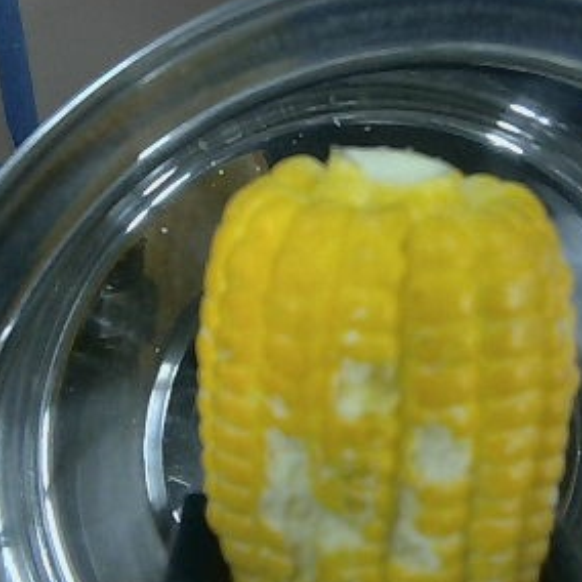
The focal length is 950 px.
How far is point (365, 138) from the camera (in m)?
0.228
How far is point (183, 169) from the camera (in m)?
0.209
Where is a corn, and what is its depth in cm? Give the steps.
Pixel: (386, 345)
Edges: (201, 422), (568, 422)
Span in the image = 568 − 201 = 367 px
Actual span ≈ 5.4 cm
Depth = focal length × actual span ÷ span in the image = 950 × 5.4 ÷ 367 = 14.0 cm
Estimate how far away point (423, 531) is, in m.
0.133
